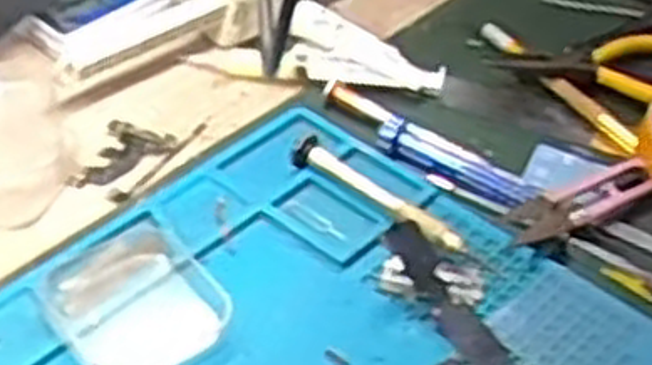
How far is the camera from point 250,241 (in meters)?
0.499

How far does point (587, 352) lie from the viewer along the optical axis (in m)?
0.464

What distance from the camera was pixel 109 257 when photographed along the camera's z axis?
48.0 centimetres

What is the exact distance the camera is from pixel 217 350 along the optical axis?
0.448m

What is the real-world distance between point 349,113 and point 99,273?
0.525 ft

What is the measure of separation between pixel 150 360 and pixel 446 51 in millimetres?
253

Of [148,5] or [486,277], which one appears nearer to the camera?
[486,277]

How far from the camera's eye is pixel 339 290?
483mm

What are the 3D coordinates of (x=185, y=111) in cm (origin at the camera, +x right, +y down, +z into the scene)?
(-7.0, -3.5, 57.3)

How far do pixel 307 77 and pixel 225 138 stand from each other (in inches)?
2.42

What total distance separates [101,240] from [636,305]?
227mm

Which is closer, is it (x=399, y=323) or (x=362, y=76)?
(x=399, y=323)

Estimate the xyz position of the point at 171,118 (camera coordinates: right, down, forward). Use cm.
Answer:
(-7.6, -3.2, 56.7)

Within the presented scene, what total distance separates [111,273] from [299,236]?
0.084 meters

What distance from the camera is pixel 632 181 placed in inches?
21.04

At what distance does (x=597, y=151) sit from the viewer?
568 mm

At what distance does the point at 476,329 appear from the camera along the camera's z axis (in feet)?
1.535

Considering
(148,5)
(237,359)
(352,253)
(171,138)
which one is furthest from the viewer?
(148,5)

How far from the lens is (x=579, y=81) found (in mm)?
591

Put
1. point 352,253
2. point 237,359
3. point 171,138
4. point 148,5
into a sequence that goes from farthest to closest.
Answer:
point 148,5 > point 171,138 > point 352,253 > point 237,359

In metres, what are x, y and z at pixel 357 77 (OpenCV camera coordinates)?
(0.016, -0.052, 0.584)

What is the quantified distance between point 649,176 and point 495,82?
98 mm

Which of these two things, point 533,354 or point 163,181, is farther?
point 163,181
